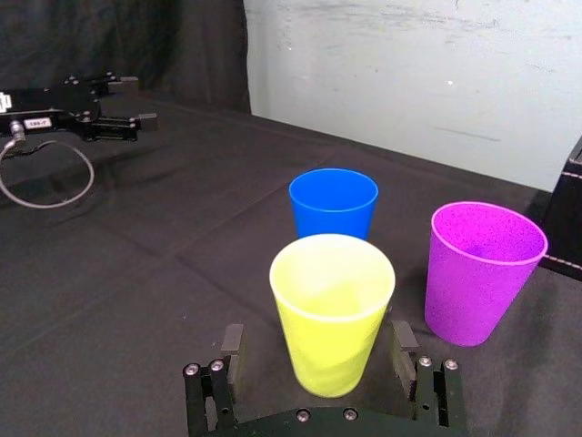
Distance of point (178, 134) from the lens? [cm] 59.2 cm.
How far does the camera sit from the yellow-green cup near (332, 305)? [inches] 8.9 in.
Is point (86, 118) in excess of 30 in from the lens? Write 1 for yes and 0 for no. 0
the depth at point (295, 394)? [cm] 21.5 cm.
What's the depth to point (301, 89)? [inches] 35.4 in.
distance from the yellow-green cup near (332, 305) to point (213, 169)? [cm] 31.0 cm.
